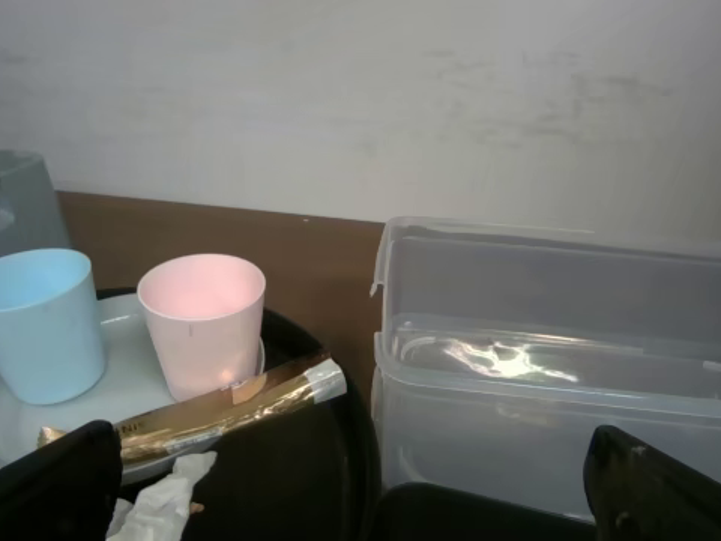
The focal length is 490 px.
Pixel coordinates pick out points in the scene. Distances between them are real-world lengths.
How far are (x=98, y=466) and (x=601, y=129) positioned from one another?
58.5 cm

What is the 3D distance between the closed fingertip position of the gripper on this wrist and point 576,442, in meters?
0.192

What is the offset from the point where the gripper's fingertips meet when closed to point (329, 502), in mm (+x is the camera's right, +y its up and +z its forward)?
(-15, -94, 174)

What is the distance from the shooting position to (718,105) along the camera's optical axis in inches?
20.25

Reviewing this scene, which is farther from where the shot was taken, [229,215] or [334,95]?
[229,215]

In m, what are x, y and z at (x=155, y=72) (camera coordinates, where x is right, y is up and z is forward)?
(-0.248, 0.239, 0.581)

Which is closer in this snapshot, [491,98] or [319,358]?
[319,358]

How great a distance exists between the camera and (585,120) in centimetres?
54.0

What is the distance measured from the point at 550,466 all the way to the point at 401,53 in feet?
1.453

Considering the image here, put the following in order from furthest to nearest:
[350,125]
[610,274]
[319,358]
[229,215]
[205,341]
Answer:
[229,215] → [350,125] → [610,274] → [319,358] → [205,341]

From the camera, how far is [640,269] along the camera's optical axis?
38.0 centimetres

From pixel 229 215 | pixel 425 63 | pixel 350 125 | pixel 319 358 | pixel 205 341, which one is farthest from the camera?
pixel 229 215

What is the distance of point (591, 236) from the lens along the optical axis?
38.3 cm

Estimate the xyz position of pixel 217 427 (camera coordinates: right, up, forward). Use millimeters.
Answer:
(-81, -89, 274)

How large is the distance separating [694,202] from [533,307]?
0.309m

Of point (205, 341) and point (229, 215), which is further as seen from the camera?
point (229, 215)

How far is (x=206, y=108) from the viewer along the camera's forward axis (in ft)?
1.945

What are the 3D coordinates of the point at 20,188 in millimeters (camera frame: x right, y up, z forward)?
(-322, 78, 451)

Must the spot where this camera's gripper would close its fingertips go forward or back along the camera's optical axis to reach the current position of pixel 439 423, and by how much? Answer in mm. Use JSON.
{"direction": "forward", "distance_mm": 148}

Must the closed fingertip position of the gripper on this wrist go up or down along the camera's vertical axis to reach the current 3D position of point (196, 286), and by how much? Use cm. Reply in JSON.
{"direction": "up", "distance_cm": 2.4}

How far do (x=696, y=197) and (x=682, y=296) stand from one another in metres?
0.242

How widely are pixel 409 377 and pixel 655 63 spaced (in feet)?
1.570

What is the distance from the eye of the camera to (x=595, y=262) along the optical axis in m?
0.379

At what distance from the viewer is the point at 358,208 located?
625 mm

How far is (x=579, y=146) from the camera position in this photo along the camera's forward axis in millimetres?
554

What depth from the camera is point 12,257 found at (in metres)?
0.317

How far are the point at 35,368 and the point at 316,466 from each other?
0.599ft
